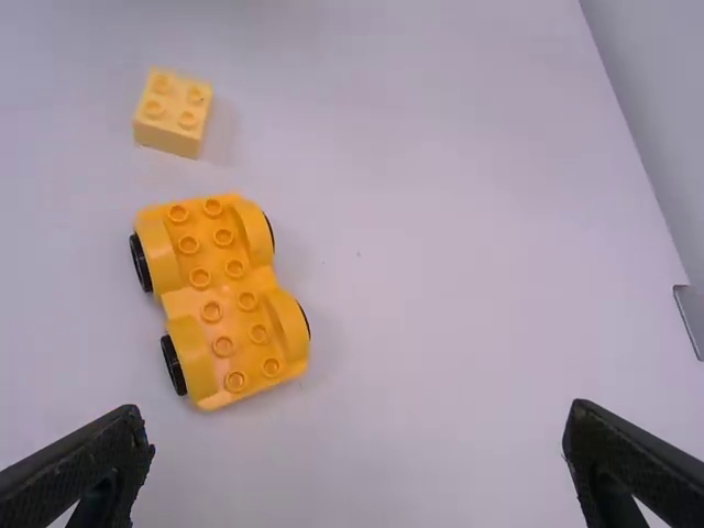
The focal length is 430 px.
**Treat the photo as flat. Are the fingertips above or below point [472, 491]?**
above

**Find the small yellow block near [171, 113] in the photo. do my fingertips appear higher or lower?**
lower

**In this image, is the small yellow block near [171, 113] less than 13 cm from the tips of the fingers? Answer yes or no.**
no

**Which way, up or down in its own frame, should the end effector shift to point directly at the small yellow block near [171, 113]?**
up

